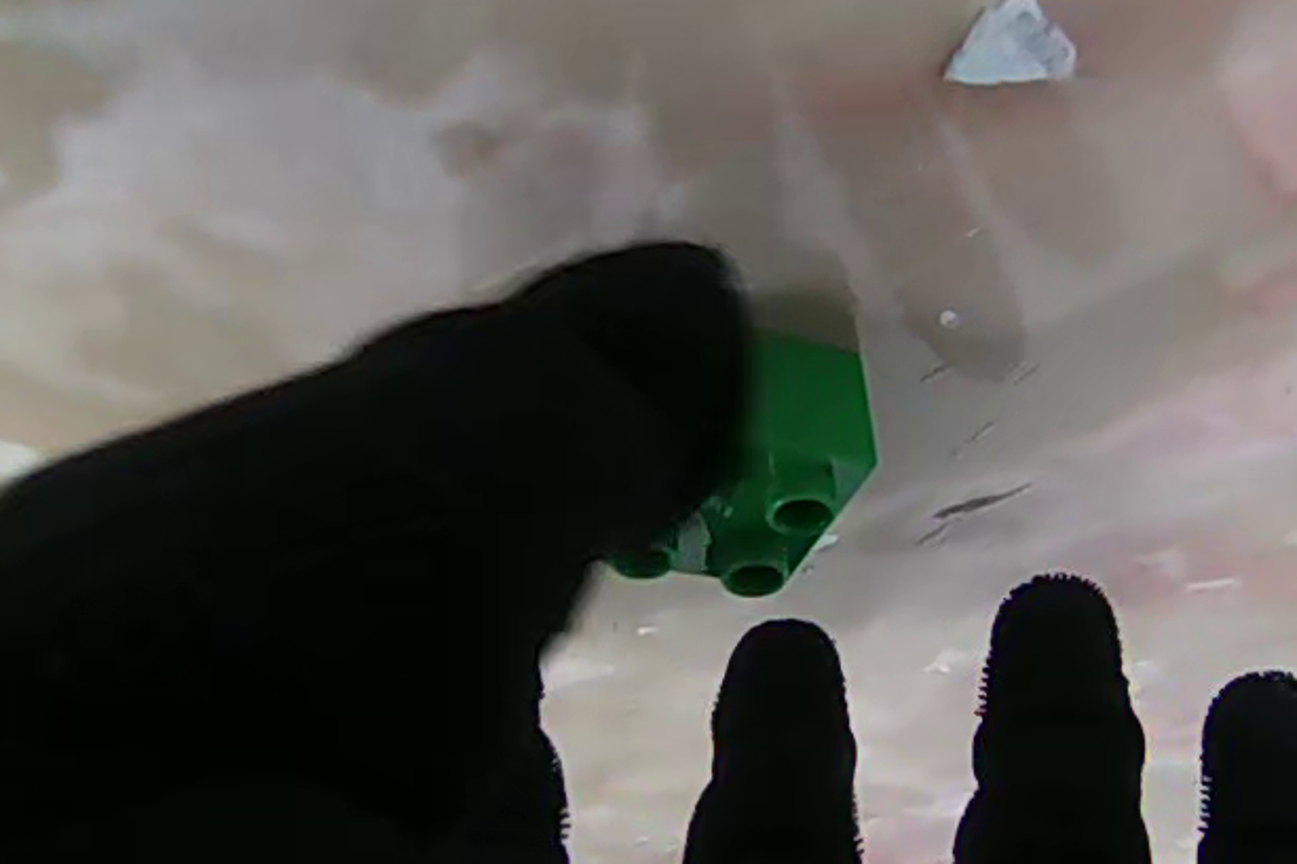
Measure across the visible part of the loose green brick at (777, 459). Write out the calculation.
Real size: about 3.7 cm
Edge pixels: (705, 575), (847, 349)
Apparent size = sqrt((847 - 705)^2 + (575 - 349)^2) = 267 px
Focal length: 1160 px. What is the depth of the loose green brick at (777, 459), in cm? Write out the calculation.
Depth = focal length * real size / apparent size = 1160 * 3.7 / 267 = 16.1 cm
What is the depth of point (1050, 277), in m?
0.157
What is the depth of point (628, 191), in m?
0.139
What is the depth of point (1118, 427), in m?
0.183
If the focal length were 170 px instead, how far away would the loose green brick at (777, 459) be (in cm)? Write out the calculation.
Depth = focal length * real size / apparent size = 170 * 3.7 / 267 = 2.4 cm
